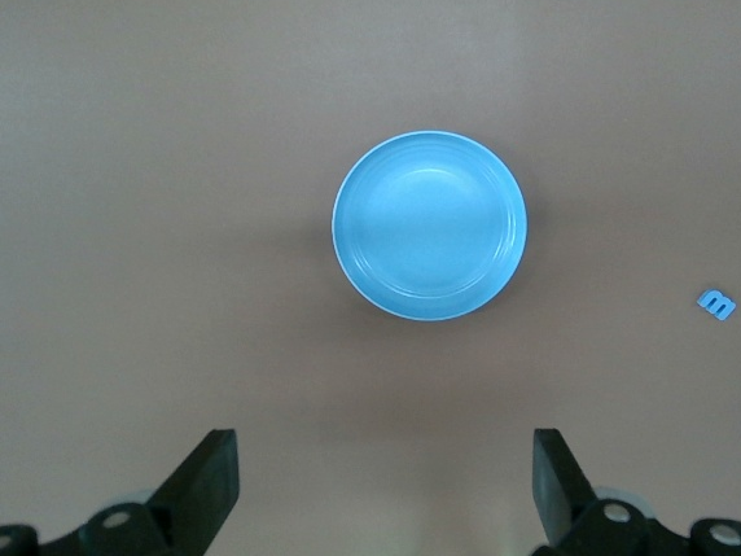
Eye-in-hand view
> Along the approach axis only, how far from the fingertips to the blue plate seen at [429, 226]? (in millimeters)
369
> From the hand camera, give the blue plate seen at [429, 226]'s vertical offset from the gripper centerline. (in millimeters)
up by 56
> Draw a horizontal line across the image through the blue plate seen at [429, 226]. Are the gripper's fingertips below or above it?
below
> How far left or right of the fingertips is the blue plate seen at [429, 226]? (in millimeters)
right by 21
